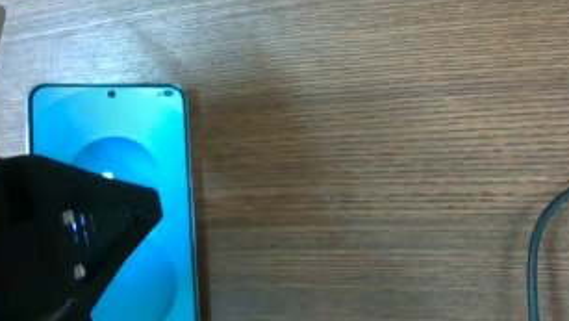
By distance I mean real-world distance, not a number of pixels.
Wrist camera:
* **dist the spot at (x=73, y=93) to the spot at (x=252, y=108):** 7.9 centimetres
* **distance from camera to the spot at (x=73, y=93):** 28.3 centimetres
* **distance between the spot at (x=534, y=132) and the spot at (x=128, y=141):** 18.4 centimetres
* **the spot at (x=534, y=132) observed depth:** 24.9 centimetres
